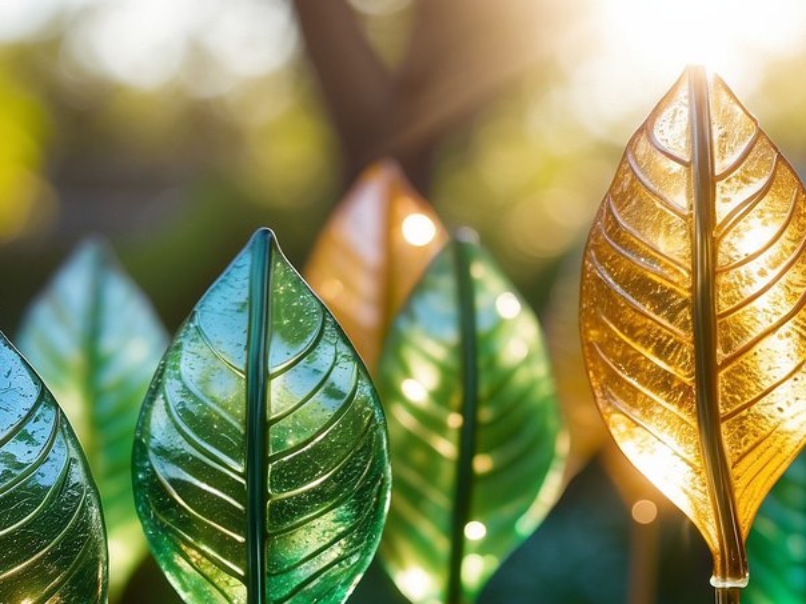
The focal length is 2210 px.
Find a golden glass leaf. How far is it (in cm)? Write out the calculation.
Pixel: (710, 311)
Edge pixels: (695, 68), (725, 582)
Size in pixels = sqrt((725 - 695)^2 + (582 - 68)^2) = 515 px
Actual size ≈ 21.1 cm
Distance = focal length * actual size / size in pixels = 2210 * 21.1 / 515 = 90.5 cm
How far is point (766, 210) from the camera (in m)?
0.898
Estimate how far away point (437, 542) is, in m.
1.046
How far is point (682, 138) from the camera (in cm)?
89.5
